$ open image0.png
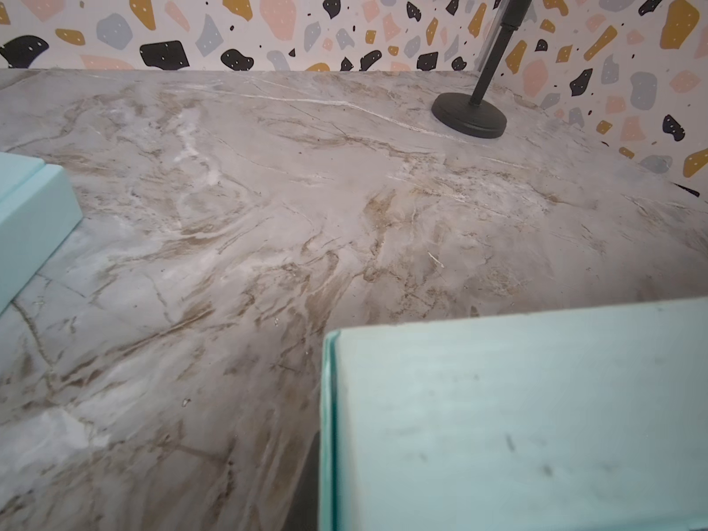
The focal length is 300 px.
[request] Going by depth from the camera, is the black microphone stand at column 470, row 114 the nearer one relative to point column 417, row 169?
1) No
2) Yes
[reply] 1) No
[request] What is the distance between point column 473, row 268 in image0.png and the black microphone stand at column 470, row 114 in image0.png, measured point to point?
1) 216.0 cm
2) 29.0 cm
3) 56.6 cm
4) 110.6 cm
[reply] 2) 29.0 cm
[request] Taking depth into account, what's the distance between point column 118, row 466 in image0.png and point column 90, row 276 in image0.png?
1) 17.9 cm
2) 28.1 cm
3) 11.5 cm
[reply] 3) 11.5 cm
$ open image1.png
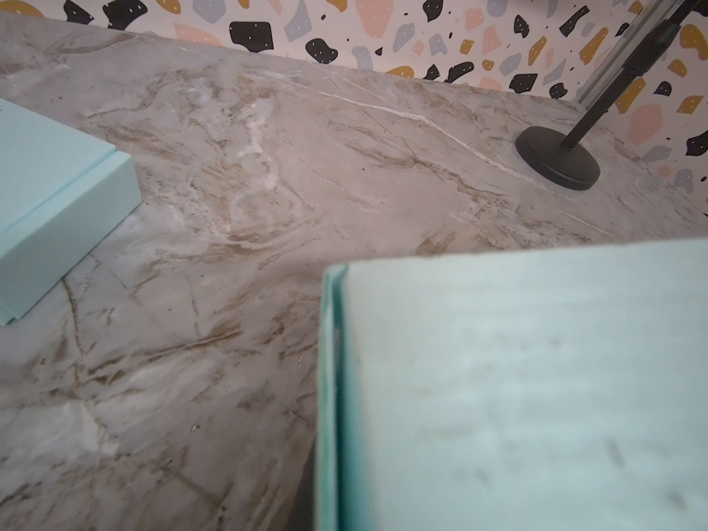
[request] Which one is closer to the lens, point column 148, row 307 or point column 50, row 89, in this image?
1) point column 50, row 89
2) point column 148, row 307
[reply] 2) point column 148, row 307
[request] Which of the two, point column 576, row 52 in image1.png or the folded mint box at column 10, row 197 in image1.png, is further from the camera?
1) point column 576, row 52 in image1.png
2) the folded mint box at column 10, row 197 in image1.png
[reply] 1) point column 576, row 52 in image1.png
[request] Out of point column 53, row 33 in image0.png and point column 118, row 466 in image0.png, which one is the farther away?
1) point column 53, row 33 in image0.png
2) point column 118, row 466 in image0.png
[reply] 1) point column 53, row 33 in image0.png
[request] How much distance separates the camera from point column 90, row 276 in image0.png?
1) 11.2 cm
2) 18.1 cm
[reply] 2) 18.1 cm
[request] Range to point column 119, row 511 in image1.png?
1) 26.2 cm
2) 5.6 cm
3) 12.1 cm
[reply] 3) 12.1 cm
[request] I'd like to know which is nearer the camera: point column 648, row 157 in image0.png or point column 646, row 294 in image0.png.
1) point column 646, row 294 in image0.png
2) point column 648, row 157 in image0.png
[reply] 1) point column 646, row 294 in image0.png
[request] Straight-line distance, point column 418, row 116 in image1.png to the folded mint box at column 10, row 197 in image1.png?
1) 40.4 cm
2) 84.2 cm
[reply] 1) 40.4 cm
